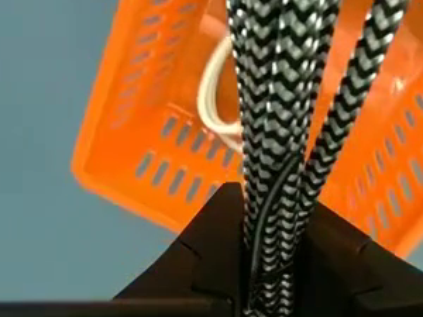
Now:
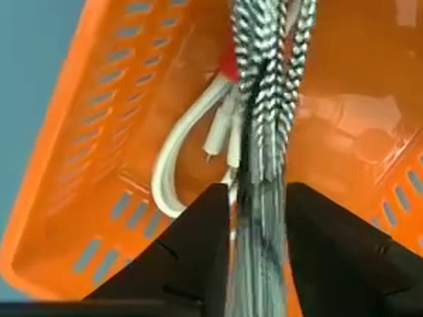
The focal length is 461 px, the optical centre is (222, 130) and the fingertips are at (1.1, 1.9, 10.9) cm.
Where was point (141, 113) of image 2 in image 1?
[184, 43]
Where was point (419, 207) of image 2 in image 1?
out of view
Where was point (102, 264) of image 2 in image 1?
[156, 172]
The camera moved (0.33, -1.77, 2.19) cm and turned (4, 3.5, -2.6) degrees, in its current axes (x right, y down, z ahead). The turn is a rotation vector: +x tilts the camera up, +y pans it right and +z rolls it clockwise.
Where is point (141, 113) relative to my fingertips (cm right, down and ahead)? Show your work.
Match in image 1: (184, 43)
Lens distortion: small
With the camera's turn undone = (184, 43) rotated by (-4, -3.5, 2.6) degrees = (159, 73)
Shift in y = 73 - 113 = -40 px
Pixels from centre = 73 - 130 = -57 px
Depth = (focal length · move down - pixels from centre · move ahead) / shift = (461 · (-1.77) - (-57) · 2.19) / (-40) = (-815.97 - (-124.83)) / (-40) = -691.14 / (-40) = 17.3 cm
Right of the camera = (x - centre x) · depth / focal length = (141 - 222) · 17.3 / 461 = -3.0 cm
Down from the camera = (y - centre y) · depth / focal length = (113 - 130) · 17.3 / 461 = -0.6 cm
Offset = (right, down, depth) - fingertips = (-3.0, -0.6, 17.3) - (1.1, 1.9, 10.9) = (-4.1, -2.5, 6.4) cm
Between the fingers? no
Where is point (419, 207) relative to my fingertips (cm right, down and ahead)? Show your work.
Match in image 1: out of view, so can't triangulate
Estimated depth ≈ 14.5 cm
Right of the camera = (x - centre x) · depth / focal length = (419 - 222) · 14.5 / 461 = 6.2 cm
Down from the camera = (y - centre y) · depth / focal length = (207 - 130) · 14.5 / 461 = 2.4 cm
Offset = (right, down, depth) - fingertips = (6.2, 2.4, 14.5) - (1.1, 1.9, 10.9) = (5.1, 0.5, 3.6) cm
Between the fingers? no
